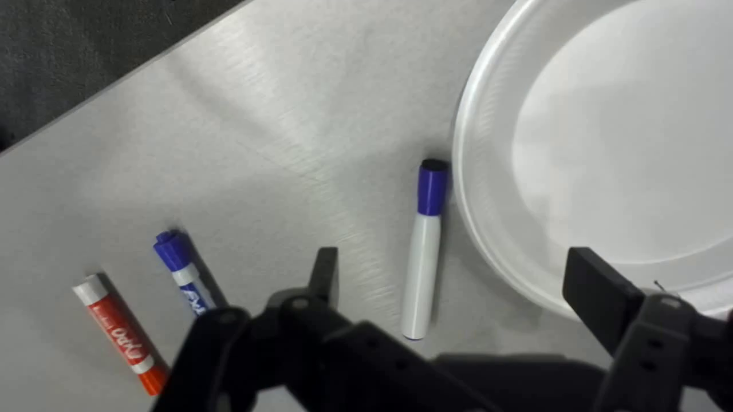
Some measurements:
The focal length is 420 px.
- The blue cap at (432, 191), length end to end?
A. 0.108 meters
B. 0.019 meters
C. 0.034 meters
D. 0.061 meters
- C
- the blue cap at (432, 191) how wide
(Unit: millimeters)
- 17 millimeters
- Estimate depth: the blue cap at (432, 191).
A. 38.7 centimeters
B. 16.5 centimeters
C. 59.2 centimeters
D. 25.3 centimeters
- D
